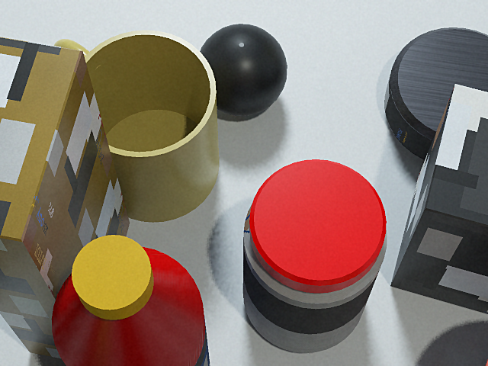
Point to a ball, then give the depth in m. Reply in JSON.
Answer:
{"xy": [245, 69], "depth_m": 0.563}

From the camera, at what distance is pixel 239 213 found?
582 mm

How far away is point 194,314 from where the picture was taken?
40.8 centimetres

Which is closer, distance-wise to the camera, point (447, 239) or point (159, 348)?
point (159, 348)

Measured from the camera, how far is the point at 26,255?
38.3cm

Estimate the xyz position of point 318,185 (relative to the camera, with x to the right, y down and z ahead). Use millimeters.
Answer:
(36, 1, 461)

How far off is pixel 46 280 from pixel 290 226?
4.56 inches

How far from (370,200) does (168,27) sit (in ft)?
0.789

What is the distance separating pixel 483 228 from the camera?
0.457 metres

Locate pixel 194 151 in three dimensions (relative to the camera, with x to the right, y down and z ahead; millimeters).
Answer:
(-27, -17, 517)

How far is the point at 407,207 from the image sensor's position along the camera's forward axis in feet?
1.915

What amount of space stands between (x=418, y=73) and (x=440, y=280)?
0.433 feet

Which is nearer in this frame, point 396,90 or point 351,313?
point 351,313

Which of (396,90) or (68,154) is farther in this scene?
(396,90)

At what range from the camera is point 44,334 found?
1.632 feet

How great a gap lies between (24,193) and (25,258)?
0.029 m

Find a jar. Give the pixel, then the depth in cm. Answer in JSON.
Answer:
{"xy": [312, 254], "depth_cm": 44.6}

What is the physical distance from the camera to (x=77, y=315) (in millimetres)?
387

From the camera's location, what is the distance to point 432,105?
0.574m
